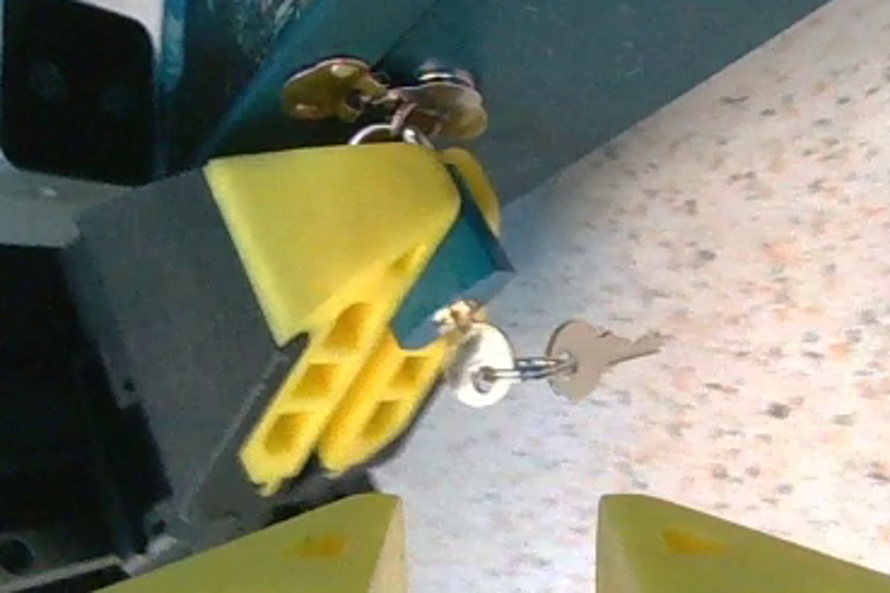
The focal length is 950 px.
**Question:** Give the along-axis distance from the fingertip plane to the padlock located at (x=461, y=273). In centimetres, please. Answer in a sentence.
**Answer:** The gripper's remaining advance to be level with the padlock located at (x=461, y=273) is 7 cm.

